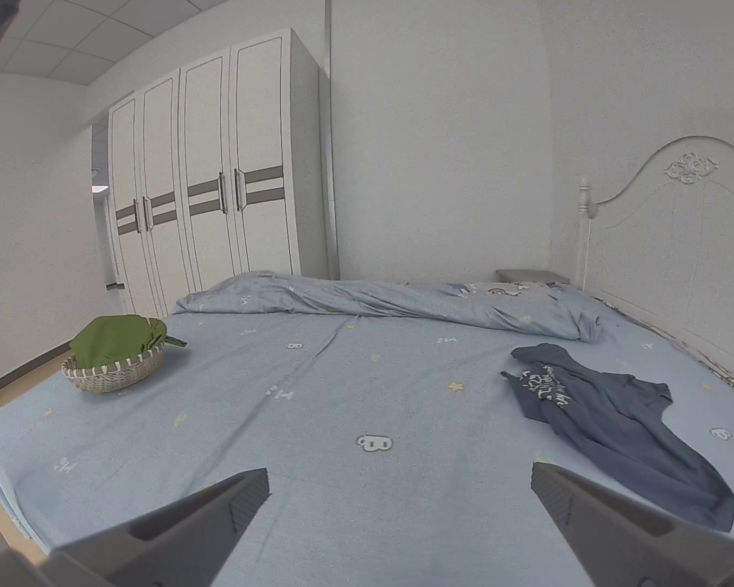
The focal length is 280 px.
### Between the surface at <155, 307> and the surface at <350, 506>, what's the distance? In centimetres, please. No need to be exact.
Roughly 225 centimetres.

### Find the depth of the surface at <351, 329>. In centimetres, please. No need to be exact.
I'd say 85 centimetres.

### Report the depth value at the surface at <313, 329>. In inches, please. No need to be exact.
Maybe 34 inches.

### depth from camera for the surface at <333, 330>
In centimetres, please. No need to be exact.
Close to 85 centimetres.

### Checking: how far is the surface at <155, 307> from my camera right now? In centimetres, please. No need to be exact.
Approximately 187 centimetres.

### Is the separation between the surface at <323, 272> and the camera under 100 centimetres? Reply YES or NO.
NO.

